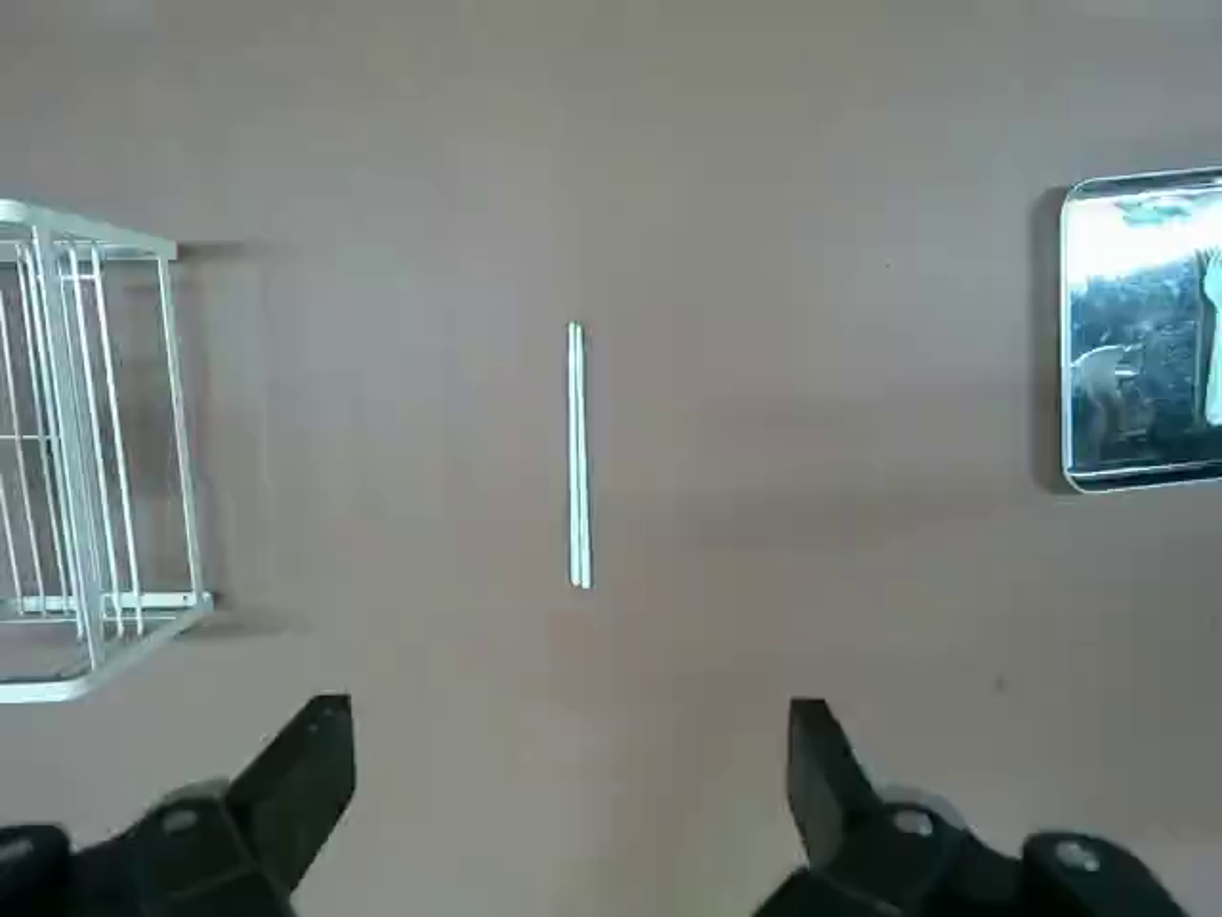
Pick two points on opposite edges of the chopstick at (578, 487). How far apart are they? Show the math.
Real size ≈ 23.1 cm
Edges: (577, 321), (580, 587)
Apparent size = √((580 - 577)² + (587 - 321)²) = 266 px
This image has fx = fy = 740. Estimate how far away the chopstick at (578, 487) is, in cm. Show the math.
Depth = focal length × real size / apparent size = 740 × 23.1 / 266 = 64.3 cm
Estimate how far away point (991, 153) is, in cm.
61.4
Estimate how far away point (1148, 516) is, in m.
0.661
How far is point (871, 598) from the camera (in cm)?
66.6
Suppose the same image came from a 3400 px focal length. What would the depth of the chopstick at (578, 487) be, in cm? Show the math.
Depth = focal length × real size / apparent size = 3400 × 23.1 / 266 = 295.3 cm
